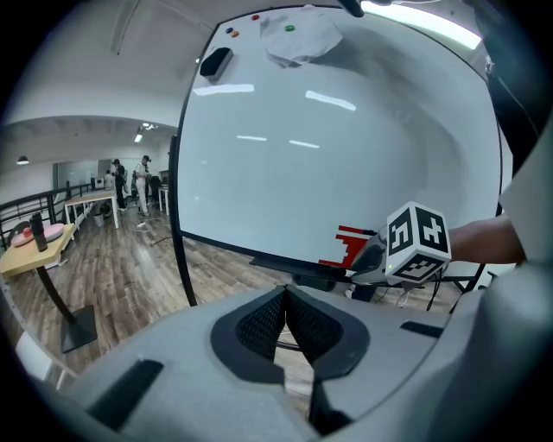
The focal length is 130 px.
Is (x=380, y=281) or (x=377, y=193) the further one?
(x=377, y=193)

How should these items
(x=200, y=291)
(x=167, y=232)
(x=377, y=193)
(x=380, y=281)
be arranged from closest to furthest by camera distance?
1. (x=380, y=281)
2. (x=377, y=193)
3. (x=200, y=291)
4. (x=167, y=232)

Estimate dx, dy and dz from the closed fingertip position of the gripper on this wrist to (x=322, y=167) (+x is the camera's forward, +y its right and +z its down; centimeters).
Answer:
(14.7, 8.2, -16.4)

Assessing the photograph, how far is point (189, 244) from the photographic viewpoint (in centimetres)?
183.1

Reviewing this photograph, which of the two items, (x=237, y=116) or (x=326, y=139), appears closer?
(x=326, y=139)

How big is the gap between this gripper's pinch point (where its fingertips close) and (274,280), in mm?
1435

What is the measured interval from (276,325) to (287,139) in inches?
12.27

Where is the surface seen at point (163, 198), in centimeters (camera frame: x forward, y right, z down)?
(295.9, -329.4, -63.7)

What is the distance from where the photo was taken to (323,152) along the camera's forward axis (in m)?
0.25

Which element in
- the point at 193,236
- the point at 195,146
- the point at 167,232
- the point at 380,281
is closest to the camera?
the point at 380,281

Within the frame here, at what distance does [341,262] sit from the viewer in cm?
29.0

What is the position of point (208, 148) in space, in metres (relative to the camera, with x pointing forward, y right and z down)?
(0.304, -0.194, -0.196)

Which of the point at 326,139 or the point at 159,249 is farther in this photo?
the point at 159,249

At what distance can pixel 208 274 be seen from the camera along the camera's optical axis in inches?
53.60

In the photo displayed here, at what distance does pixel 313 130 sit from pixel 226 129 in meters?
0.21

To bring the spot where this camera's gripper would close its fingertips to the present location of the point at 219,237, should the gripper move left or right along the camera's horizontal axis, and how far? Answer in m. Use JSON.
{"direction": "left", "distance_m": 0.184}

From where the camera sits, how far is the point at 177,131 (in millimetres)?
311

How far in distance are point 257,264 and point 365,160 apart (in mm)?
349

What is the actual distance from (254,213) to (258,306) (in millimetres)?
259

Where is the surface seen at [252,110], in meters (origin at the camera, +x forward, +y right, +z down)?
(0.257, -0.066, -0.265)

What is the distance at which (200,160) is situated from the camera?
31.7 centimetres

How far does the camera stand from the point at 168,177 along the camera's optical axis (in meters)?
0.35

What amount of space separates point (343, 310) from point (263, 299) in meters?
0.05

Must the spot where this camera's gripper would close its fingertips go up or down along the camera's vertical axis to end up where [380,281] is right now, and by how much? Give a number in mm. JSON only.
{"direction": "down", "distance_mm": 57}

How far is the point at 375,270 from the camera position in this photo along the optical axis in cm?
20.2

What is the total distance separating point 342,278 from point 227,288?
4.275 feet

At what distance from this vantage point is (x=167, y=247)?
165.2 cm
